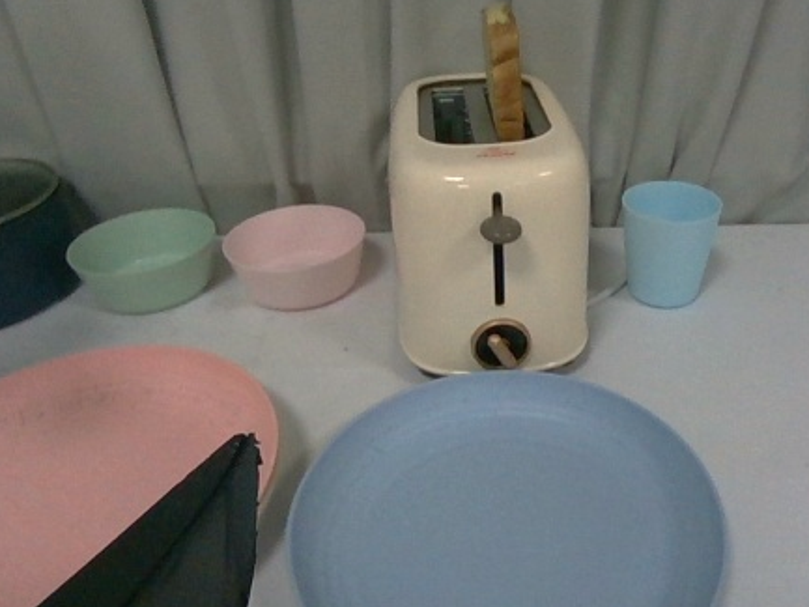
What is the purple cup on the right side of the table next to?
The cup is light blue, not purple, and it stands to the right of the toaster.
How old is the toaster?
The photo can't show how old the toaster is.
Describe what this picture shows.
A cream toaster with a slice of bread sticking out stands on a white table in front of a grey curtain, with pastel bowls, plates and a cup around it, a dark pot at the left edge and a black gripper part at the lower left.
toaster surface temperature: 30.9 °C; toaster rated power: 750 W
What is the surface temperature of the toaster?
30.9 °C
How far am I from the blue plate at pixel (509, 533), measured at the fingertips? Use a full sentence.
Measured from the fingertips, the blue plate at pixel (509, 533) is 0.319 m away.
